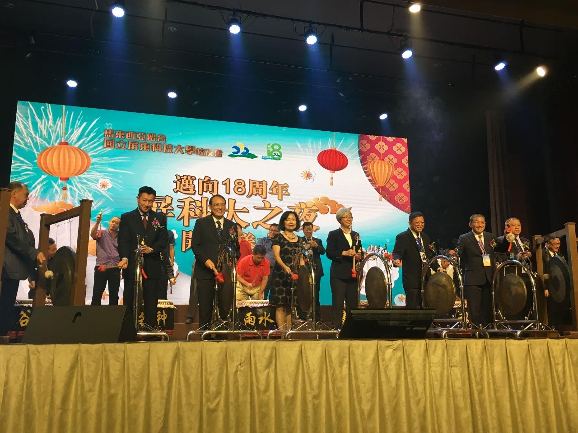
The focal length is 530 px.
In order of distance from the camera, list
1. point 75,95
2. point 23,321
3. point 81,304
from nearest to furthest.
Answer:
point 81,304 → point 23,321 → point 75,95

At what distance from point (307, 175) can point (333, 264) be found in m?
2.79

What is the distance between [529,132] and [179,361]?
310 inches

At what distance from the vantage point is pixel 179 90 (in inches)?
316

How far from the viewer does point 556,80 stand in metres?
8.53

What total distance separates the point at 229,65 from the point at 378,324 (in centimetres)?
610

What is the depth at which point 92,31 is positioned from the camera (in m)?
7.18

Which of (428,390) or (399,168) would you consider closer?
(428,390)

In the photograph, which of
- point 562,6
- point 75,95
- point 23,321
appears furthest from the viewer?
point 75,95

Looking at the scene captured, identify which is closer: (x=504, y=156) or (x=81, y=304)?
(x=81, y=304)

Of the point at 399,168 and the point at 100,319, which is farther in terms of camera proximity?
the point at 399,168

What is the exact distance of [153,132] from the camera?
764 centimetres

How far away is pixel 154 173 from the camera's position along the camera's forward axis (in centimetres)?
750

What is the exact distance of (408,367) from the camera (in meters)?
3.16

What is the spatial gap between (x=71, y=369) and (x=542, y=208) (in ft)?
26.1

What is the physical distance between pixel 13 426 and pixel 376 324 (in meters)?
2.01

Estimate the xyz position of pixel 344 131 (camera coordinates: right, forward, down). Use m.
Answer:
(0.91, 8.80, -1.40)

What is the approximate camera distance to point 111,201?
7.24 m

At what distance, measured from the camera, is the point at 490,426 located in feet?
10.3

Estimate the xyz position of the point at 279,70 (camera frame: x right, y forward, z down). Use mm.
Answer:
(-148, 8531, -2330)

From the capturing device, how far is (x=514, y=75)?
28.5 ft

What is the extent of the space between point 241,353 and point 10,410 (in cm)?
118

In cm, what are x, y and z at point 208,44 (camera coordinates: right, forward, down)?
(-122, 809, -261)
